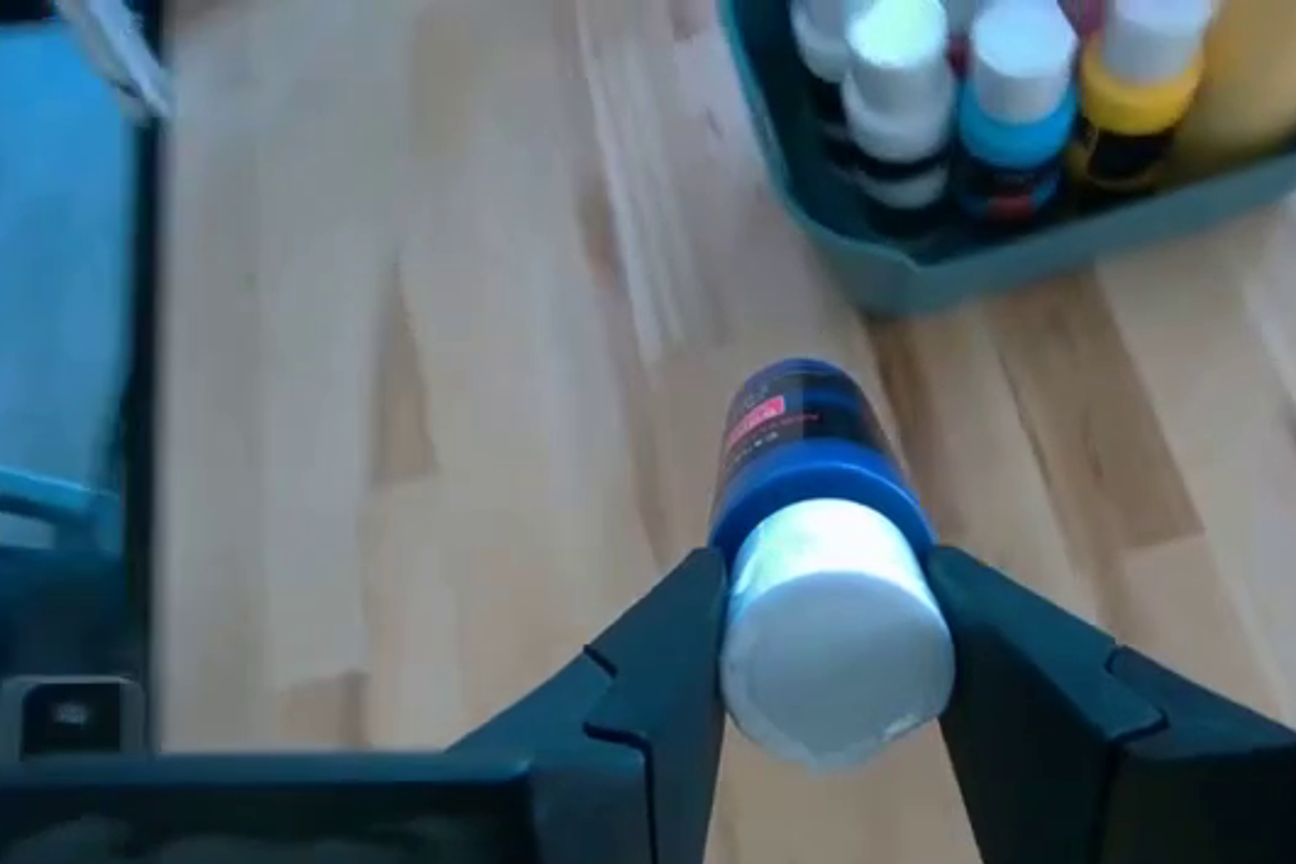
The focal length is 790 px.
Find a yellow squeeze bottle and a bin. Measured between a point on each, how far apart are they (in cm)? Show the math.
Yellow squeeze bottle: pixel (1143, 59), depth ≈ 21.3 cm
Bin: pixel (899, 281), depth ≈ 25.7 cm
Difference in the image plane ≈ 7.9 cm
Depth difference = 25.7 - 21.3 = 4.4 cm
Distance = sqrt(difference in the image plane^2 + depth difference^2) = sqrt(7.9^2 + 4.4^2) = 9.0 cm
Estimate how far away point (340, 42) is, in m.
0.405
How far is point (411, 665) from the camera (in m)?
0.302
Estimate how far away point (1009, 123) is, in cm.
22.6
